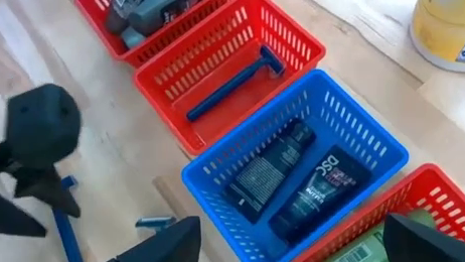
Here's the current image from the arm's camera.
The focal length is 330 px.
Suppose a grasp at the current spot misses the blue razor @ (x=236, y=80). Seen from the camera, which side of the empty grasp is the blue razor @ (x=236, y=80) on, left or right?
Answer:
left
Nudging the blue razor @ (x=236, y=80) sideways with fingers on its left side in the camera's view: away from the gripper or toward the gripper?
Answer:
toward the gripper
